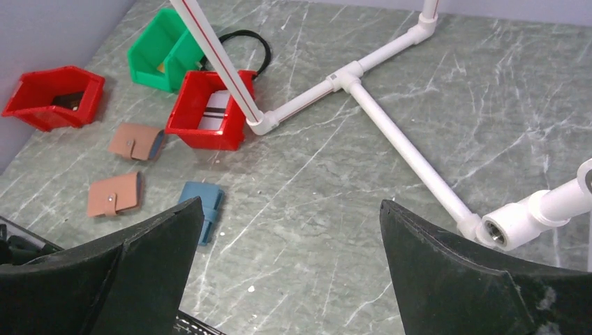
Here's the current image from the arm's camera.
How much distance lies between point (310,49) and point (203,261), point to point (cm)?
48cm or so.
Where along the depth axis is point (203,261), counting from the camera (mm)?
That's 506mm.
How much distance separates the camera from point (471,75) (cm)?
The camera is 55cm from point (471,75).
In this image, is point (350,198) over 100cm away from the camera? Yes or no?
No
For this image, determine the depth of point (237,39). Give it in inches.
28in from the camera.
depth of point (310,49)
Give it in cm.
Point (310,49) sits about 66cm away.
